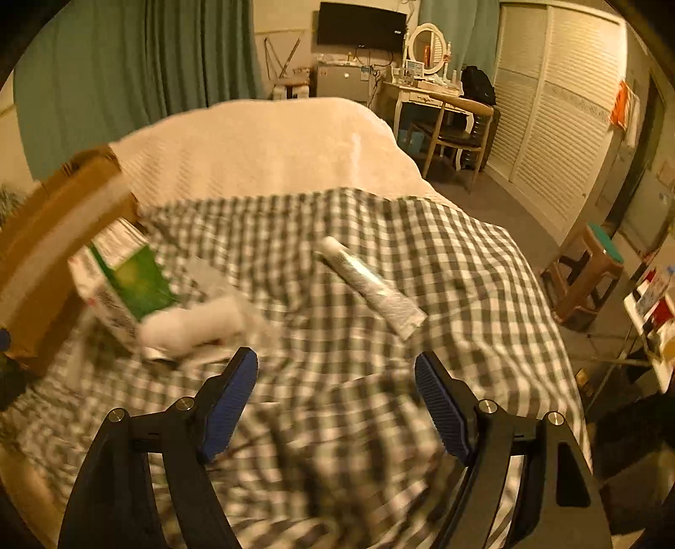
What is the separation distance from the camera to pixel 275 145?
432mm

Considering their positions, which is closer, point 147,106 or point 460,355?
point 460,355

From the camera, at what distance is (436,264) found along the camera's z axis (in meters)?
0.238

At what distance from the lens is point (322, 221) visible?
0.275 meters

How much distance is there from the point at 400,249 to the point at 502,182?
8.044ft

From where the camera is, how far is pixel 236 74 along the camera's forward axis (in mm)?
1573

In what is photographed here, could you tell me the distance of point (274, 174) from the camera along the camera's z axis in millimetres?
385

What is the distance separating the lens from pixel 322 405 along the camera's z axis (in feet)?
0.563

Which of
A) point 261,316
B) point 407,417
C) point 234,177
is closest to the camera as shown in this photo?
point 407,417

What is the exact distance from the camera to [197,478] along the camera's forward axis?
42mm

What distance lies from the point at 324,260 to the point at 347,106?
1.818 ft

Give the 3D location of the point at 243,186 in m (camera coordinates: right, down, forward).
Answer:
(-0.143, -0.147, 0.363)

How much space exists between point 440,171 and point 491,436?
237.2 cm

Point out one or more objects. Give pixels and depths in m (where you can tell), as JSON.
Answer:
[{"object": "white blanket", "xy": [270, 148], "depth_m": 0.424}, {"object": "silver tube", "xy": [371, 287], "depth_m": 0.226}, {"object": "stool", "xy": [591, 275]}, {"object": "small table", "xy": [633, 312]}, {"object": "checked cloth", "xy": [379, 422], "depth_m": 0.151}, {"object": "cardboard box", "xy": [50, 249]}]

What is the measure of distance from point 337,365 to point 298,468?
8.9cm

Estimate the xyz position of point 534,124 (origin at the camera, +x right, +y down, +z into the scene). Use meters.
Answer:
(1.658, -1.332, 1.399)

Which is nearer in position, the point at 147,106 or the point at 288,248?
the point at 288,248

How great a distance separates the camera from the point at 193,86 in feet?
5.141
